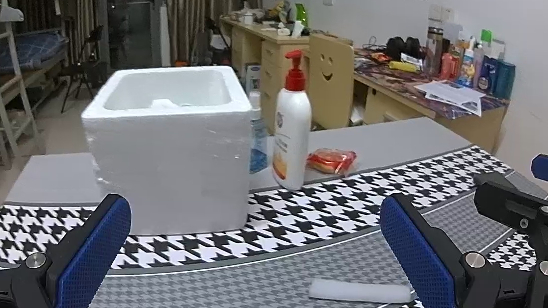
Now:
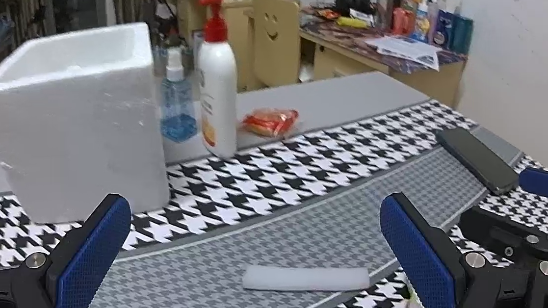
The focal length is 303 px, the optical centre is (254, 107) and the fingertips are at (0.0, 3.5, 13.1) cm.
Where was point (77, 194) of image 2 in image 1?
[165, 212]
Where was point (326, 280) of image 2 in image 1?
[376, 294]
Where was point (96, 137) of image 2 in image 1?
[195, 166]
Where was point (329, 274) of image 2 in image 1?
[378, 289]
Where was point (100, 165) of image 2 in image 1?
[193, 189]
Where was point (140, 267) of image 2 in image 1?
[219, 276]
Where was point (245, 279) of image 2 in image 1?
[311, 290]
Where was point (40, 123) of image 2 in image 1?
[146, 149]
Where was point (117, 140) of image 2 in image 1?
[213, 169]
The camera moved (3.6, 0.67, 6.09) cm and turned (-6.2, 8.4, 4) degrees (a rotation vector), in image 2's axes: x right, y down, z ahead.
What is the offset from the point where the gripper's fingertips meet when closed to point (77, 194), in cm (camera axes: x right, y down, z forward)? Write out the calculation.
Match in image 1: (165, 212)
Lens distortion: too large to triangulate
Depth: about 25.5 cm
Right of the camera: about -17.5 cm
Down from the camera: about 8.6 cm
From the fingertips = (right, down, depth) - fingertips = (-17.5, 8.6, 25.5) - (0.0, 3.5, 13.1) = (-17.5, 5.1, 12.4) cm
Between the fingers? no
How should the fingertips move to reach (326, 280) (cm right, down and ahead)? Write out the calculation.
Match in image 1: (376, 294)
Lens distortion: too large to triangulate
Depth: about 21.9 cm
Right of the camera: about 6.1 cm
Down from the camera: about 14.4 cm
From the fingertips = (right, down, depth) - fingertips = (6.1, 14.4, 21.9) - (0.0, 3.5, 13.1) = (6.1, 10.9, 8.8) cm
Between the fingers? no
